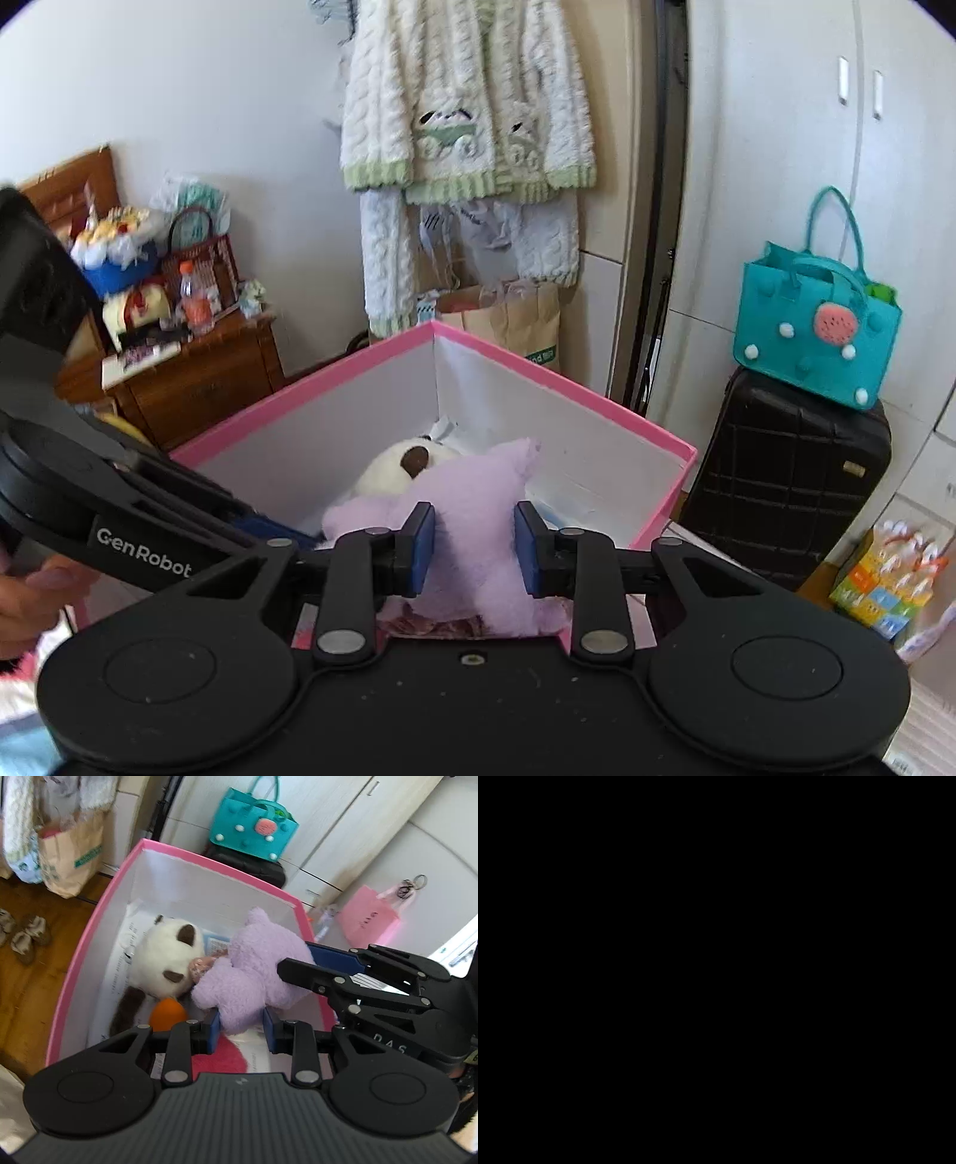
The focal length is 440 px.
Of the two, the teal bag at pixel (x=818, y=335) and the knitted cardigan at pixel (x=466, y=102), which one is farther back?
Answer: The knitted cardigan.
Report the depth value at the point at (x=137, y=281). In m, please.
Answer: Approximately 0.835 m.
What distance separates the point at (x=303, y=87) from the camera, in m?
Answer: Approximately 0.991 m.
So how far is the knitted cardigan at pixel (x=466, y=102) from the black suitcase at pixel (x=790, y=478), in m?
Answer: Approximately 0.930 m.
Give me the range from the camera to the black suitcase at pixel (x=790, y=478). In m, please.
Answer: Approximately 0.660 m.
i need the depth for the point at (x=334, y=102)
In m, please.
Answer: Approximately 1.048 m.
